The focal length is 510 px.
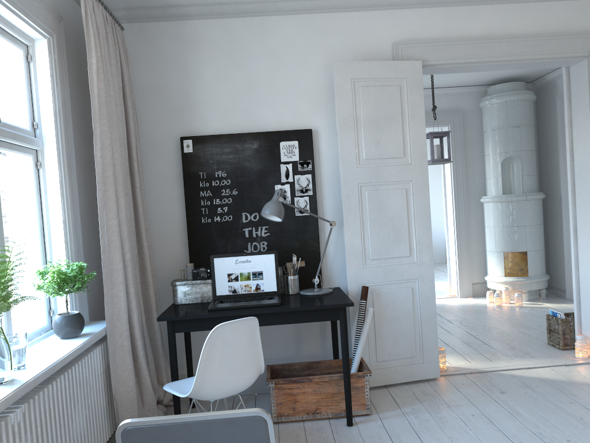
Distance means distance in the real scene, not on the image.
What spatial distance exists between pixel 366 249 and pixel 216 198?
1137 millimetres

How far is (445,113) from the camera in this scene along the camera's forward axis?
6796 millimetres

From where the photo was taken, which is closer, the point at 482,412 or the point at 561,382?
the point at 482,412

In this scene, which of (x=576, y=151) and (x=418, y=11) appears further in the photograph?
(x=576, y=151)

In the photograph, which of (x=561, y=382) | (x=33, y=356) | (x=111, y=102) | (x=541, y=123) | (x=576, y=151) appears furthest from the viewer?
(x=541, y=123)

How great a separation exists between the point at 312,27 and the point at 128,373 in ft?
8.75

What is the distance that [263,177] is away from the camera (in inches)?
145

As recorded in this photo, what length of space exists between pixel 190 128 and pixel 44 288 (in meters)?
1.63

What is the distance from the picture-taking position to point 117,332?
293cm

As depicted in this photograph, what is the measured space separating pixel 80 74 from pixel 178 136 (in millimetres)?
758

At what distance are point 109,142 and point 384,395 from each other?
2443 mm

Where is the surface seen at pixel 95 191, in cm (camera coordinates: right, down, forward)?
(-132, -26, 338)

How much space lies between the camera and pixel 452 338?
4.90 m

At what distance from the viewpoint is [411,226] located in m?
3.72

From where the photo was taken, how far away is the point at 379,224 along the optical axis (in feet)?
12.0

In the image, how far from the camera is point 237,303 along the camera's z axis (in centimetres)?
317

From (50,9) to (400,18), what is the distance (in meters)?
2.35

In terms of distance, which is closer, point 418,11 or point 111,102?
point 111,102

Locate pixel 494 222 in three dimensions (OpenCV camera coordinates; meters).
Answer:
(2.53, -0.10, 6.50)

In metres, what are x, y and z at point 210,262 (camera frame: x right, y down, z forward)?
(-0.61, 0.23, 3.70)

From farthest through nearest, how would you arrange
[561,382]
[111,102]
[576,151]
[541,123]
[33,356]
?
[541,123]
[576,151]
[561,382]
[111,102]
[33,356]

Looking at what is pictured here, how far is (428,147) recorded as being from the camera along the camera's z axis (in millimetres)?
5234

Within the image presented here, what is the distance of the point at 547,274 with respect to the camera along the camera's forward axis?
21.6 feet
